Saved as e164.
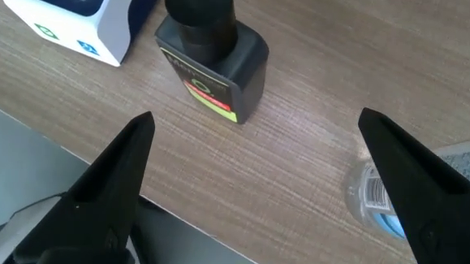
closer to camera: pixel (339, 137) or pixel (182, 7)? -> pixel (182, 7)
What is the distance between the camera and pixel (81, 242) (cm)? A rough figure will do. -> ~7 centimetres
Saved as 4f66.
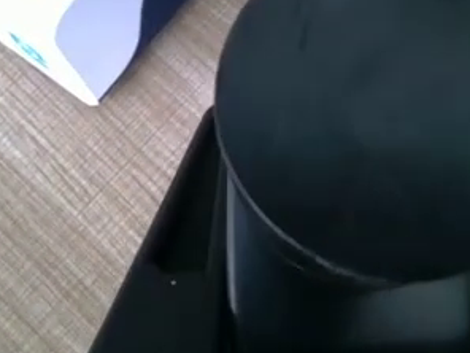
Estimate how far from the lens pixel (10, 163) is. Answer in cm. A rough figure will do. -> ~21 centimetres
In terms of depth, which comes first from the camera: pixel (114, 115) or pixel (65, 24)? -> pixel (65, 24)
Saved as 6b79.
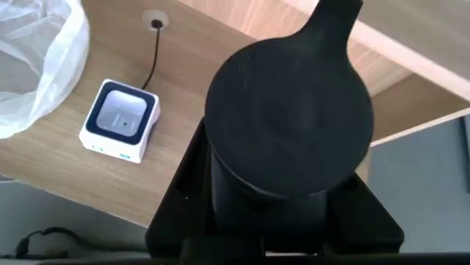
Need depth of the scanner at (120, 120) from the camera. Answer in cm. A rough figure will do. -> ~39 centimetres
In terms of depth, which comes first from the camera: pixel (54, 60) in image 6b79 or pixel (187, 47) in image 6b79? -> pixel (54, 60) in image 6b79
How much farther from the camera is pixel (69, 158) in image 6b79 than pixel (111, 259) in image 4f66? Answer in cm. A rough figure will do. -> 20 centimetres
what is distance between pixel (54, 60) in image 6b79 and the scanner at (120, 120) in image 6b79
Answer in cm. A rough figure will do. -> ~17 centimetres
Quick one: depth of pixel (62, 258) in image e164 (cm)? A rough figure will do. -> ~6 centimetres
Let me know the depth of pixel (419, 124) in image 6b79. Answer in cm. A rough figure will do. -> ~46 centimetres
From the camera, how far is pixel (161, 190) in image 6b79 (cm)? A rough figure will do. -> ~43 centimetres
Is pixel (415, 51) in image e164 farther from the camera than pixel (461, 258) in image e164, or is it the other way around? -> pixel (415, 51) in image e164
